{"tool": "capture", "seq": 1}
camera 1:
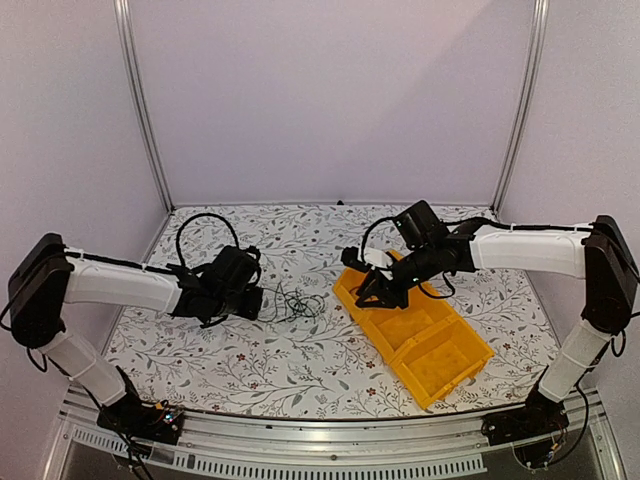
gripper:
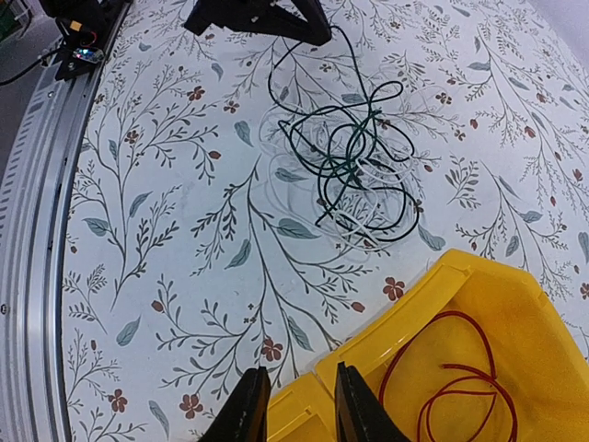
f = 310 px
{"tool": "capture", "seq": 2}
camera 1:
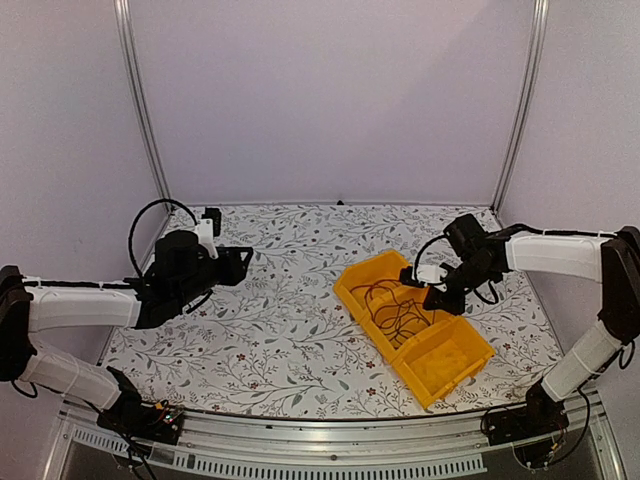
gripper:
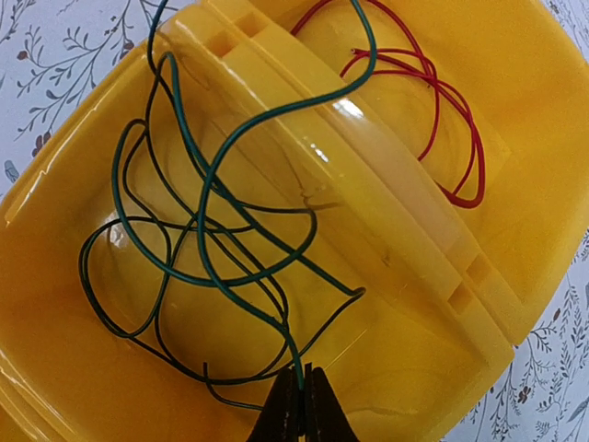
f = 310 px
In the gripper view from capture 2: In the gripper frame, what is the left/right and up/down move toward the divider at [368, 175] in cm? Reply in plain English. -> I'd say 1.5 centimetres to the right and 6.6 centimetres up.
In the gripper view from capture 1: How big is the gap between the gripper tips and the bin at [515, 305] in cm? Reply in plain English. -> 13.9 centimetres away.
